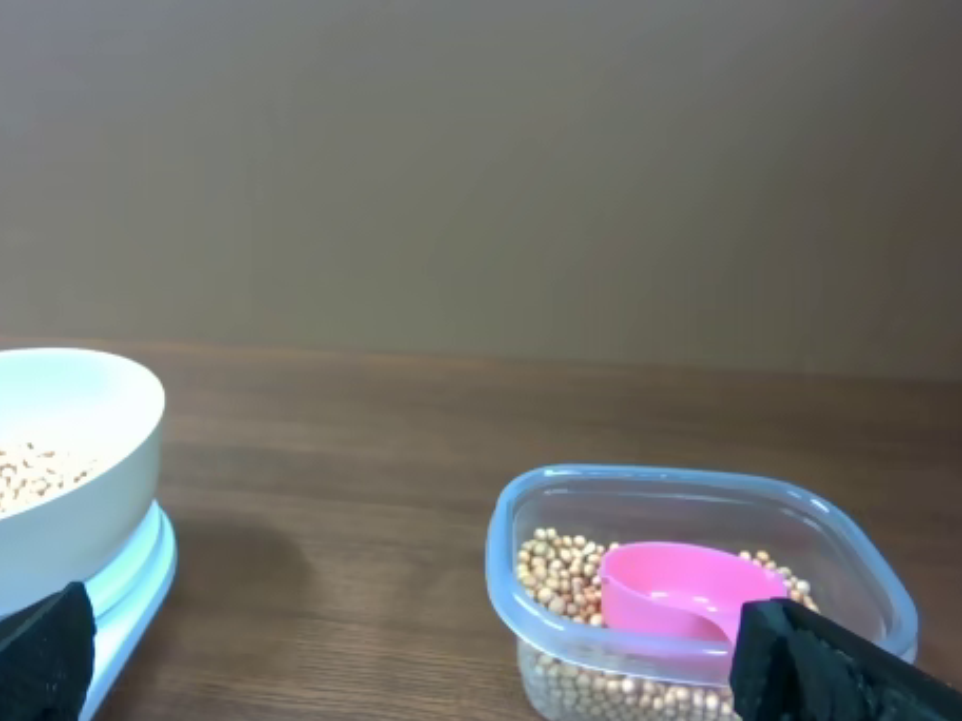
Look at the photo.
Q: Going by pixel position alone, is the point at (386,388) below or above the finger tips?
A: Above.
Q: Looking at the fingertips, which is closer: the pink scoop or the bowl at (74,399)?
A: The pink scoop.
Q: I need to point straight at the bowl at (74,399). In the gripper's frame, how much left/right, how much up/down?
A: Left: 7.8 inches and down: 3.9 inches.
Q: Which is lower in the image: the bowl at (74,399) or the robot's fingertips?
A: The robot's fingertips.
